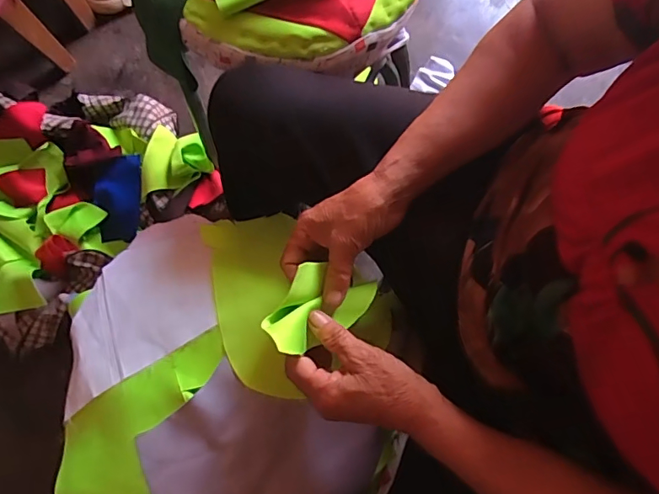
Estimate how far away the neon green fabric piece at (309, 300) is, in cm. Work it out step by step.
Opposite edges: (261, 327), (377, 285)
True span ≈ 10.4 cm
Span in pixels = √((377 − 261)² + (327 − 285)²) = 123 px
Focal length ≈ 480 px
Distance from the camera = focal length × true span / span in pixels = 480 × 10.4 / 123 = 40.6 cm
